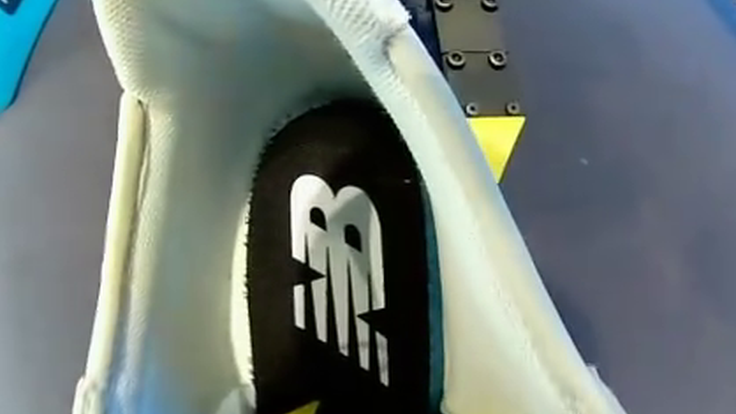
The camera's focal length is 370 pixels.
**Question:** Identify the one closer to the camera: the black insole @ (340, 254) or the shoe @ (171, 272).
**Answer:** shoe

